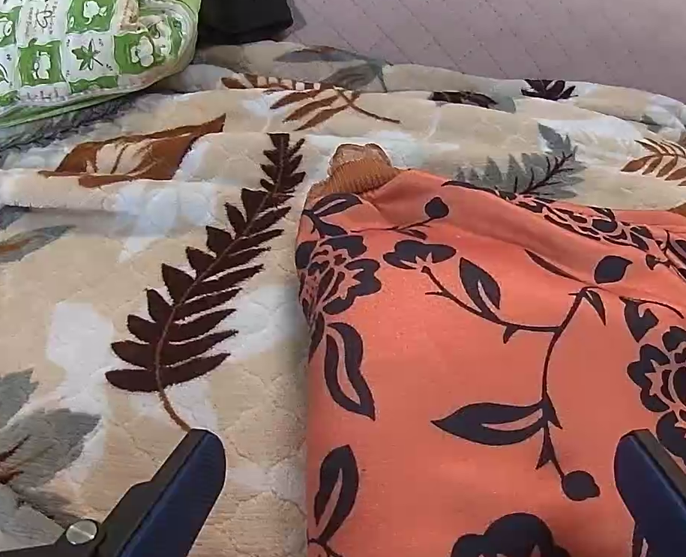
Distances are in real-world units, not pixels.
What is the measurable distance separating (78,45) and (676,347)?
0.44 metres

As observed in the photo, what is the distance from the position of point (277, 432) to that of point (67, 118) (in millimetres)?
361

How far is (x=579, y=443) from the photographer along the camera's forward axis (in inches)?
4.61

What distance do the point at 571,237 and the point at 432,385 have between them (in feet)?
0.38

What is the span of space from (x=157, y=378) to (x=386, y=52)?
0.37 metres

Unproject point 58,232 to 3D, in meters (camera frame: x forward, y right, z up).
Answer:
(0.266, -0.193, 0.033)

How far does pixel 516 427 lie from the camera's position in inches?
4.75

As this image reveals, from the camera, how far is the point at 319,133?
0.35m

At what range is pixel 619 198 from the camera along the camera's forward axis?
297 millimetres

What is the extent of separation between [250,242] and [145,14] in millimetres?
259

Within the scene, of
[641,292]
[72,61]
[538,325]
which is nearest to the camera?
[538,325]

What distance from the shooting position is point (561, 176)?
303 millimetres

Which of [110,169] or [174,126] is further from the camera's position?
[174,126]

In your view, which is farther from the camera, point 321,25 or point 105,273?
point 321,25

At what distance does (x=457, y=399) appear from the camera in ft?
0.41

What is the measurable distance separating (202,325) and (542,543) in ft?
0.58

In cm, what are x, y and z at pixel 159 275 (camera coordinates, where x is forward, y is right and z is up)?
(24.2, -10.3, 0.3)

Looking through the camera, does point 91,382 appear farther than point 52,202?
No

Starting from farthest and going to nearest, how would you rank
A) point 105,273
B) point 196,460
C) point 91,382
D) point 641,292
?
point 105,273 > point 91,382 > point 641,292 > point 196,460

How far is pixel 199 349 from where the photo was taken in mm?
208

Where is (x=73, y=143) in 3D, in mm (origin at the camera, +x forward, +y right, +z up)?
(333, -234, 115)

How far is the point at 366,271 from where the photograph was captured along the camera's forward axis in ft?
0.55

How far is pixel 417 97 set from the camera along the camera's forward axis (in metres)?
0.40
